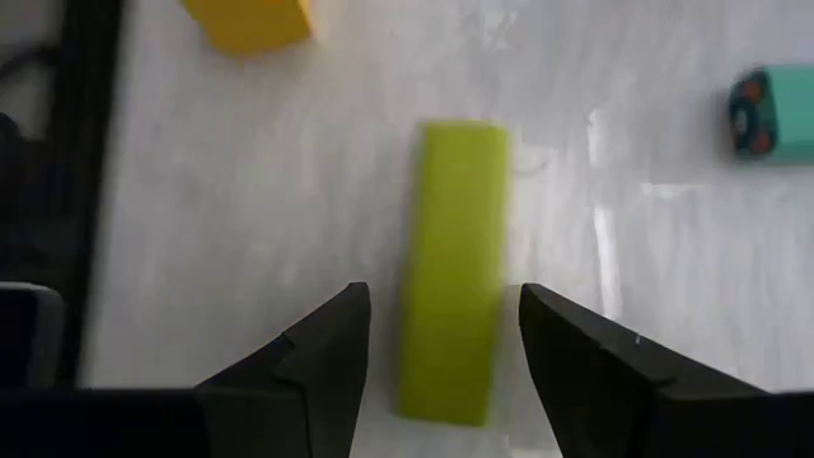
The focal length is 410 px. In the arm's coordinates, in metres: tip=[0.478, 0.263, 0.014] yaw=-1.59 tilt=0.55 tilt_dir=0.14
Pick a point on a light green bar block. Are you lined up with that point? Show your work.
Light green bar block: at (457, 269)
Spot straight below the gripper: (445, 298)
Offset right in the picture ≈ 0.004 m
Offset up in the picture ≈ 0.007 m
Picture right, in the arm's axes = (cos(yaw), sin(yaw)) = (cos(-1.59), sin(-1.59)) = (-0.019, -1.000)
Picture up, in the arm's axes = (-sin(yaw), cos(yaw)) = (1.000, -0.019)
Move = offset right · picture right + offset up · picture up = 0.004 · (-0.019, -1.000) + 0.007 · (1.000, -0.019) = (0.007, -0.004) m
Goal = tip + move = (0.478, 0.263) + (0.007, -0.004) = (0.485, 0.259) m
Distance to move = √(0.007² + (-0.004)²) = 0.008 m
Lined up (within 0.02 m)? 0.008 < 0.02, so yes
